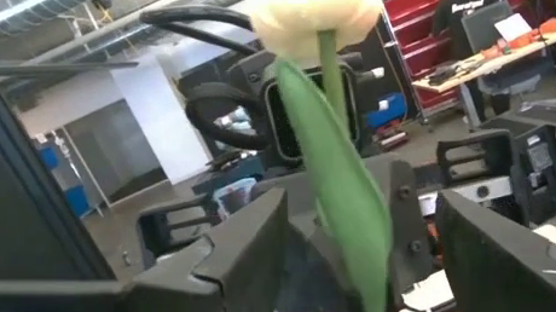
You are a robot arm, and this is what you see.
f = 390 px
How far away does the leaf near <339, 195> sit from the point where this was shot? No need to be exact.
Approximately 10 cm.
